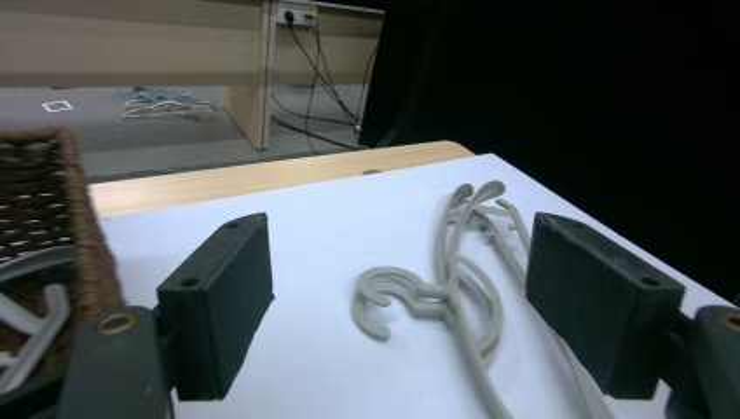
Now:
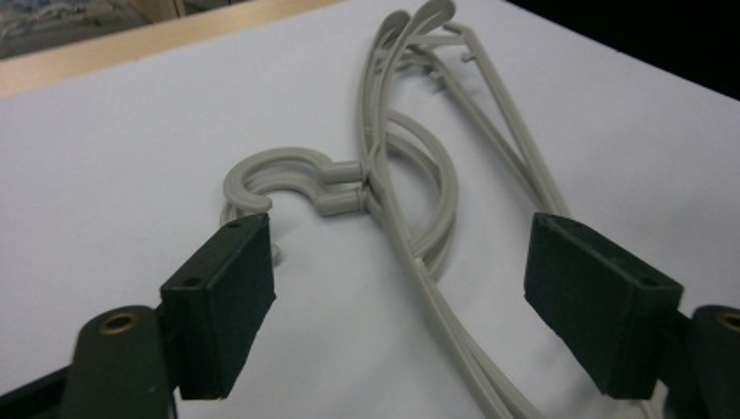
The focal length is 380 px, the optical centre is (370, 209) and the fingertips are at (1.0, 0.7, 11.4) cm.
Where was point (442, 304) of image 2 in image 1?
[490, 386]
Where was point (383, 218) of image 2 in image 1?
[454, 325]
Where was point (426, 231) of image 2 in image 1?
[482, 339]
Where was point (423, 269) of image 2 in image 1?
[479, 360]
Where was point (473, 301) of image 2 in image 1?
[509, 391]
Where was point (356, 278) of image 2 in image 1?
[435, 360]
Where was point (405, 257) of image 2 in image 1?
[468, 352]
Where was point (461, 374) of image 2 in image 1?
out of view
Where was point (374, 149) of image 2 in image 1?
[451, 278]
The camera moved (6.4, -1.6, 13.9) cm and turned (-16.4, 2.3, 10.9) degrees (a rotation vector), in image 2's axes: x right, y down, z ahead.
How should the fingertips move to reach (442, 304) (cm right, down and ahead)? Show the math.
Same point in image 1: (490, 386)
Lens distortion: small
With the camera's turn undone = (490, 386) rotated by (16.4, -2.3, -10.9) degrees = (484, 244)
Disparity in y = 244 − 304 = -60 px
Pixels from centre = 244 − 209 = 35 px
Depth = (focal length × move down − pixels from centre × move ahead) ÷ disparity = (380 × (-1.6) − 35 × 13.9) ÷ (-60) = (-608 − 486.5) ÷ (-60) = -1094.5 ÷ (-60) = 18.2 cm
Right of the camera = (x − centre x) × depth ÷ focal length = (442 − 370) × 18.2 ÷ 380 = 3.4 cm
Down from the camera = (y − centre y) × depth ÷ focal length = (304 − 209) × 18.2 ÷ 380 = 4.5 cm
From the fingertips = (right, down, depth) − fingertips = (3.4, 4.5, 18.2) − (1.0, 0.7, 11.4) = (2.4, 3.8, 6.8) cm
Between the fingers? no
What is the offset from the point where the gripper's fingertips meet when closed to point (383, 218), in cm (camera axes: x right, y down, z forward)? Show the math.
Same point in image 1: (454, 325)
Lens distortion: small
With the camera's turn undone = (454, 325) rotated by (16.4, -2.3, -10.9) degrees = (445, 197)
Disparity in x = 445 − 383 = 62 px
Pixels from centre = 445 − 370 = 75 px
Depth = (focal length × move right − pixels from centre × move ahead) ÷ disparity = (380 × 6.4 − 75 × 13.9) ÷ 62 = (2432 − 1042.5) ÷ 62 = 1389.5 ÷ 62 = 22.4 cm
Right of the camera = (x − centre x) × depth ÷ focal length = (383 − 370) × 22.4 ÷ 380 = 0.8 cm
Down from the camera = (y − centre y) × depth ÷ focal length = (218 − 209) × 22.4 ÷ 380 = 0.5 cm
From the fingertips = (right, down, depth) − fingertips = (0.8, 0.5, 22.4) − (1.0, 0.7, 11.4) = (-0.2, -0.2, 11.0) cm
Between the fingers? no
